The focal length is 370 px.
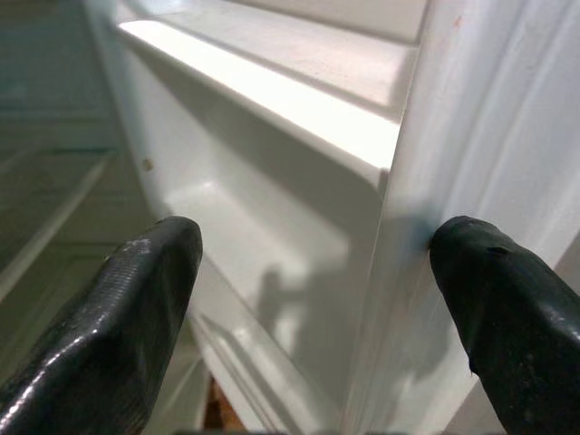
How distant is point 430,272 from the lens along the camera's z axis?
0.110 m

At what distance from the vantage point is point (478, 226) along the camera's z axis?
0.094m

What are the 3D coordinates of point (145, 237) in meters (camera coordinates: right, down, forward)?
(-0.032, 0.004, 0.079)

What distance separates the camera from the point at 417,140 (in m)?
0.085

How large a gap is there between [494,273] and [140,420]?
2.93 inches

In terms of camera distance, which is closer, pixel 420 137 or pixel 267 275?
pixel 420 137

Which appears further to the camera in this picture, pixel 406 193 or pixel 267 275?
pixel 267 275

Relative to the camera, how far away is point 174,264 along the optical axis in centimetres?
8.0

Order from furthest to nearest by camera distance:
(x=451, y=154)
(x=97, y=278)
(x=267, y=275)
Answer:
(x=267, y=275), (x=451, y=154), (x=97, y=278)

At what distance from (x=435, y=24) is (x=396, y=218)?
46mm

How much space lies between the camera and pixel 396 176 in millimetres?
92

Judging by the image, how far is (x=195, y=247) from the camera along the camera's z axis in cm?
9.8

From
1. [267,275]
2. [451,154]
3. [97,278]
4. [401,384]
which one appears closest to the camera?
[97,278]

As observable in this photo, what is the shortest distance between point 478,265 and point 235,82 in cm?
15.7

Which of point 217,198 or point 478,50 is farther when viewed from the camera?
point 217,198

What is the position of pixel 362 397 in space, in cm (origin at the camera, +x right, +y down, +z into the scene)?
(3.1, 8.0, 16.3)

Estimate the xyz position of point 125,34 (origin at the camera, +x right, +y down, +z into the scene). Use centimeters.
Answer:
(-14.2, -15.6, 31.1)

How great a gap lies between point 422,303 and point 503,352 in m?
0.051

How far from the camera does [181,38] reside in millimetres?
253

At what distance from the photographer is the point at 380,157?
0.116m

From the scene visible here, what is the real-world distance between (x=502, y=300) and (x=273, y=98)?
0.445 feet

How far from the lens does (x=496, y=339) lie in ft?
0.239

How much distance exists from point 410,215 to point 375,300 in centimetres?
3.7
